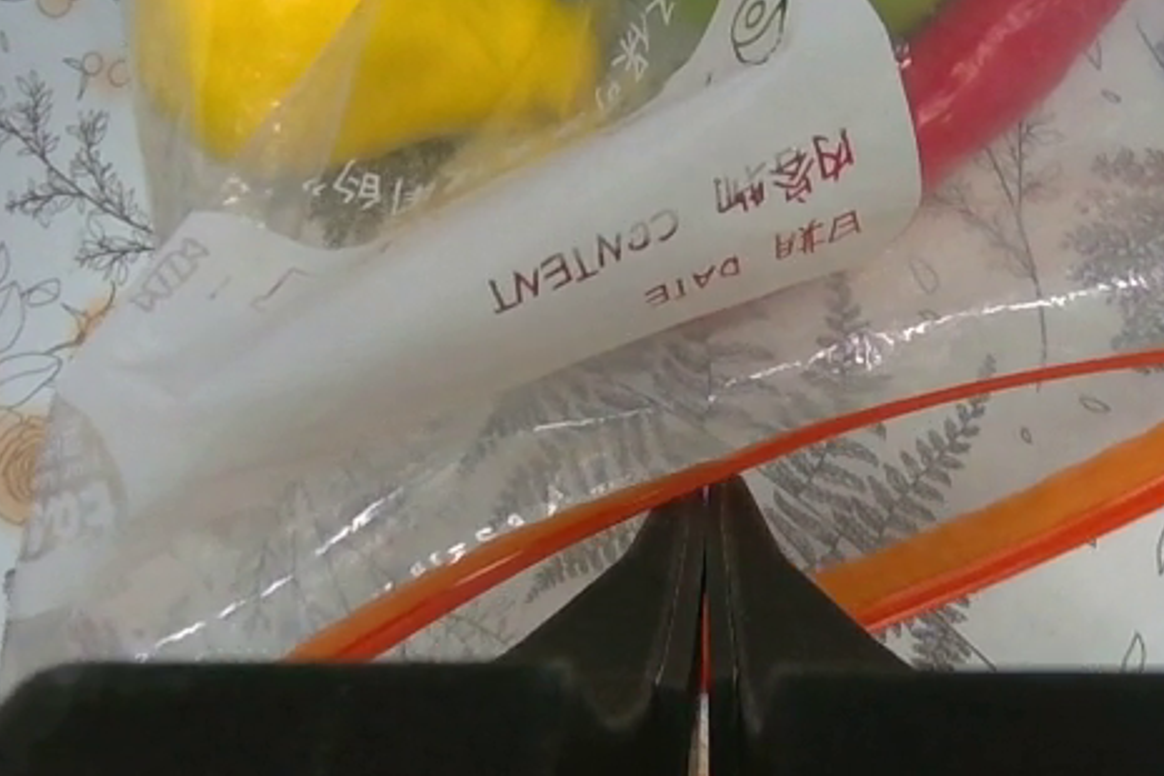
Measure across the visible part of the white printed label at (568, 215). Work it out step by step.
True span ≈ 12.0 cm
Edges: (120, 470), (884, 36)
Apparent span = sqrt((884 - 120)^2 + (470 - 36)^2) = 879 px
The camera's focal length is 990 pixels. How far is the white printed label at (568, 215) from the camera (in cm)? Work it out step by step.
Depth = focal length * true span / apparent span = 990 * 12.0 / 879 = 13.5 cm
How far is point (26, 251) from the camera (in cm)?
24.6
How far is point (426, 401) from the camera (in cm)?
13.9
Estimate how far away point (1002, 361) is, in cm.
20.3
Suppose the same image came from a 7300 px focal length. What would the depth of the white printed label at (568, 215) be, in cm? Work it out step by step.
Depth = focal length * true span / apparent span = 7300 * 12.0 / 879 = 99.7 cm
